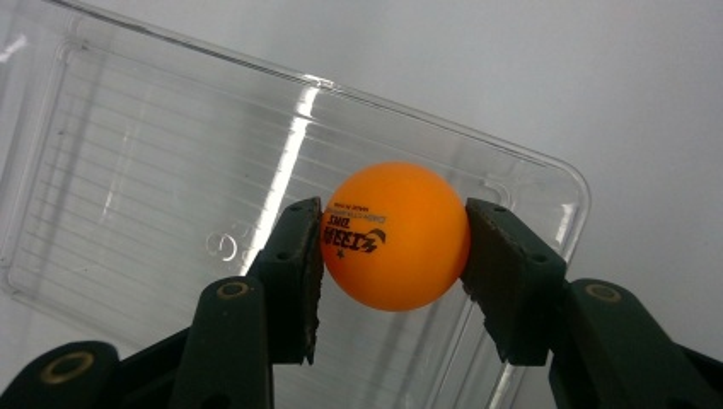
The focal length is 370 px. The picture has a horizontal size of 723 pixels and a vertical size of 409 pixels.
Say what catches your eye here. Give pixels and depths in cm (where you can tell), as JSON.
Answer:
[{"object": "orange ball", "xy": [394, 236], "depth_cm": 7.4}, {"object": "clear plastic tray", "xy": [128, 154]}]

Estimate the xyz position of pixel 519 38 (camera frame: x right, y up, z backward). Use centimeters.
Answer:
(7.3, 7.7, -17.1)

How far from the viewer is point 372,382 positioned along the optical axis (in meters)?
0.188

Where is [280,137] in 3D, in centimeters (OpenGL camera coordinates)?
(-4.1, 3.5, -18.9)

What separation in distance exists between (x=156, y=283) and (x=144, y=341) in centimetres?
3.5

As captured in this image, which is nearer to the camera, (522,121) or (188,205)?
(522,121)

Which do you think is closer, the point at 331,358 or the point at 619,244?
the point at 619,244

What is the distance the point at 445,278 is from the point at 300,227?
0.110ft

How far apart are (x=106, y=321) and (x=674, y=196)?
0.299m

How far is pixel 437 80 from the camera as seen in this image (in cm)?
17.8

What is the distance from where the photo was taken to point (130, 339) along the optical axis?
0.209m

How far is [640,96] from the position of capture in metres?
0.164

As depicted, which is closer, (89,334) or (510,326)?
(510,326)

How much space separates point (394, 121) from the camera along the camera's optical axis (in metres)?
0.181

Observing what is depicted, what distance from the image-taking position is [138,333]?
0.681 feet

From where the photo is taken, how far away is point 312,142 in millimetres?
187

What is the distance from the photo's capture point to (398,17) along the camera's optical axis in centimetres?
17.9

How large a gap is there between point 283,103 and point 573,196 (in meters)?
0.147
